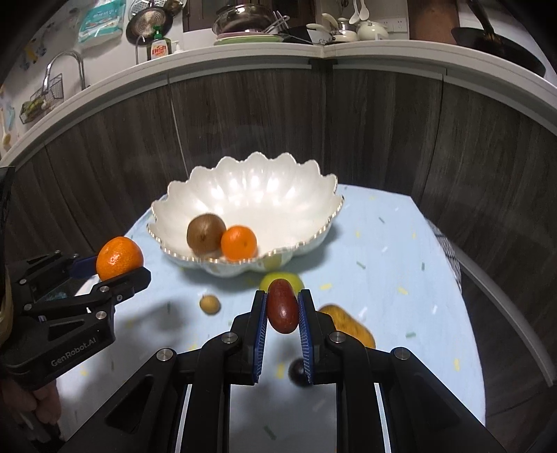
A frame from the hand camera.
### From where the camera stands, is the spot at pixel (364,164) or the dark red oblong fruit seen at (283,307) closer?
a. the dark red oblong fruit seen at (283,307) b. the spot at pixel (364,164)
a.

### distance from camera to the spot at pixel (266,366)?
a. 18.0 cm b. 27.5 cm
a.

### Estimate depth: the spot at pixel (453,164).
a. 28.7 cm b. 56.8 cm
a.

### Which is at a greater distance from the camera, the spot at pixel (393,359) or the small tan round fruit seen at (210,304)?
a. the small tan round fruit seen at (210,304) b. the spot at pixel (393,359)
a.

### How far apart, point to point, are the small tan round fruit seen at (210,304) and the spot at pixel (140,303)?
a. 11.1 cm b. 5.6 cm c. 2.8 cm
a.

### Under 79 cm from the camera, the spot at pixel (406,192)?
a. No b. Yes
b.

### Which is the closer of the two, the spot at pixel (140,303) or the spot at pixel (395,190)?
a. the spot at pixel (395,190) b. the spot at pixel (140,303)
b.

